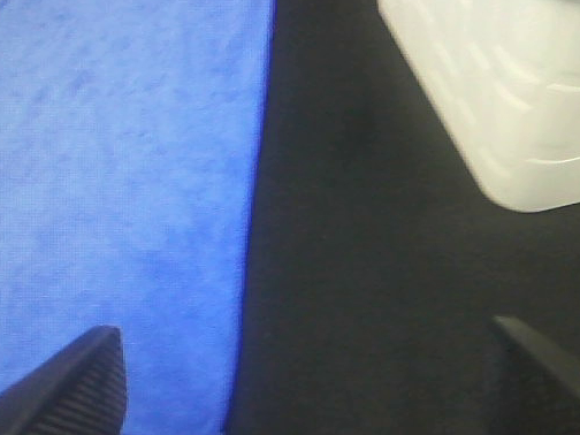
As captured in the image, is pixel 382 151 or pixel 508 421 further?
pixel 382 151

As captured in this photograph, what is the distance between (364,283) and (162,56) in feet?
1.061

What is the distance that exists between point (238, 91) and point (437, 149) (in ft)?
0.622

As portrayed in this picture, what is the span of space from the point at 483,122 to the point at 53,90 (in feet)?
1.320

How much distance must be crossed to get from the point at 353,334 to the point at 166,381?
4.83 inches

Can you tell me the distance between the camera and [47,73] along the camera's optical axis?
57.7 centimetres

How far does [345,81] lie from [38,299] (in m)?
0.310

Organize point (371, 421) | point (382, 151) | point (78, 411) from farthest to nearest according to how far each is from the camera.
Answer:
point (382, 151)
point (371, 421)
point (78, 411)

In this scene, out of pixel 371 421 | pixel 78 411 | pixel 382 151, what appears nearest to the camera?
pixel 78 411

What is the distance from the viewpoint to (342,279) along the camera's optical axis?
396mm

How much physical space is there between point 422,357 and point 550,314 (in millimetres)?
86

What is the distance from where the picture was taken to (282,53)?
552 mm

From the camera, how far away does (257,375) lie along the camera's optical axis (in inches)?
14.28

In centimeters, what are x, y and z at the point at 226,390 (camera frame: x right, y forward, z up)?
(-4.0, 36.0, -10.7)

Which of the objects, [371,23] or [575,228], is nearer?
[575,228]

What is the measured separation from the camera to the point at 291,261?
410 millimetres

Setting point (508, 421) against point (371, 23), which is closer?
point (508, 421)

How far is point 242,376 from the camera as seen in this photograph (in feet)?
1.193

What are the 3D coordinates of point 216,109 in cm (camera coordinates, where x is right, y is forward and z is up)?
(-6.5, 51.7, 9.7)

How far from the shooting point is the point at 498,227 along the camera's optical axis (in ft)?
1.330

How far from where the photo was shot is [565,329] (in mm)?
356

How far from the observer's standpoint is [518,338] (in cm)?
10.4

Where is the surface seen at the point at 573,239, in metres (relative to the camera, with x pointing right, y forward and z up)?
(0.193, 0.392, -0.015)
